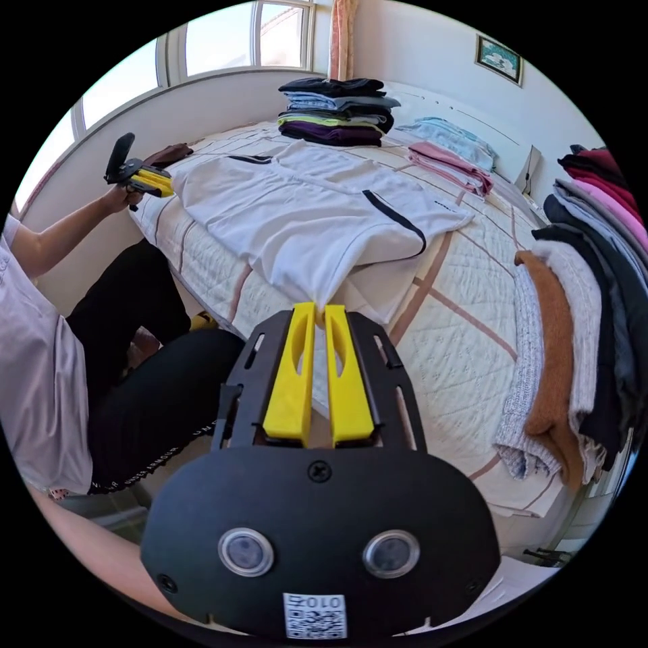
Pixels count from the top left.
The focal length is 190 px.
Prompt: How far is the spot at pixel (289, 387) from me, looking through this camera? (in centimeters) Just the number.
Response: 7

Prompt: Depth to the spot at pixel (258, 294), please. (in centimeters) Just the number.
Response: 23

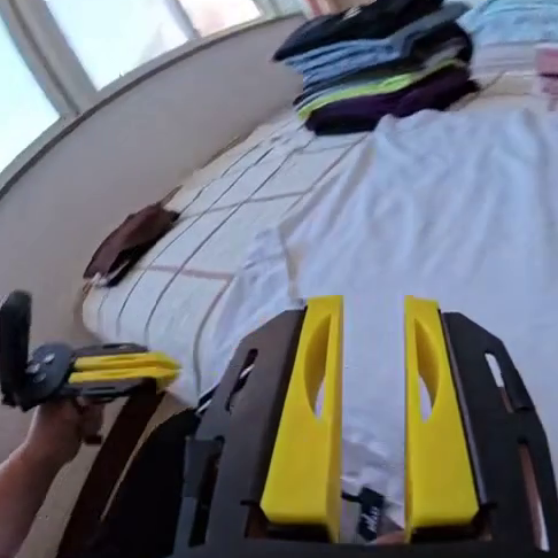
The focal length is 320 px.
Prompt: How far is the spot at pixel (365, 347) from me, looking through this camera? (in centimeters) Just the number.
Response: 26

Prompt: Depth to the spot at pixel (257, 241), please. (in centimeters) Just the number.
Response: 45

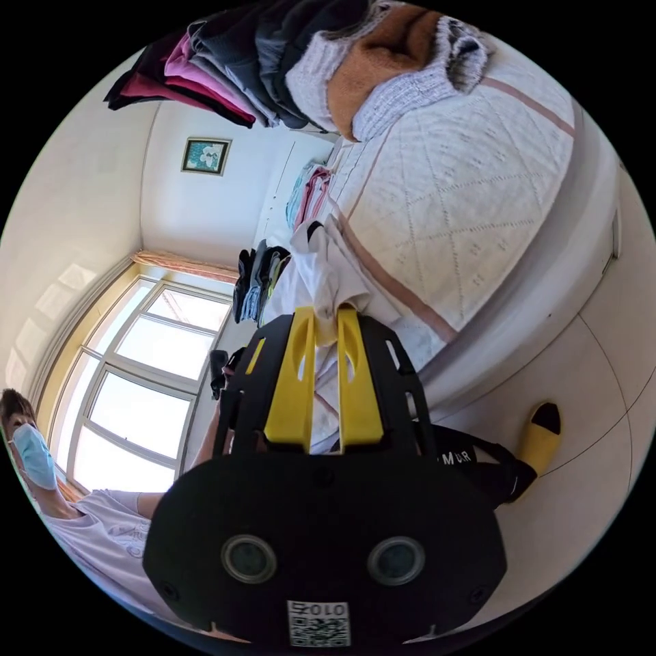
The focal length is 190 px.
Prompt: How far is the spot at pixel (449, 221) from me, looking through this camera? (in centimeters) Just the number.
Response: 10

Prompt: Depth to the spot at pixel (257, 188), please. (in centimeters) Just the number.
Response: 184

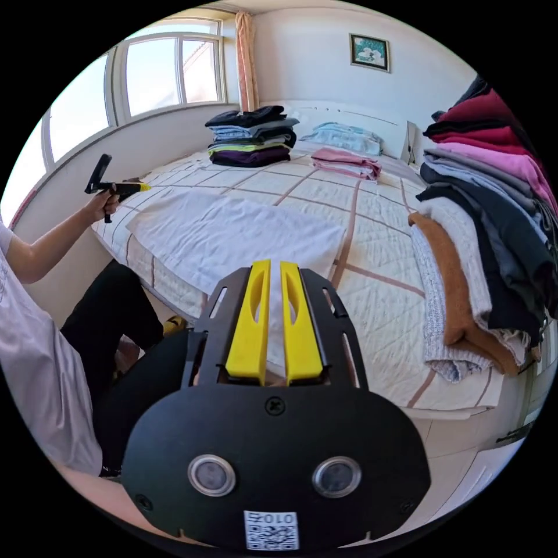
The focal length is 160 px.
Prompt: How far is the spot at pixel (286, 244) from me, looking through this camera? (in centimeters) Just the number.
Response: 29

Prompt: Depth to the spot at pixel (408, 282), please. (in centimeters) Just the number.
Response: 24

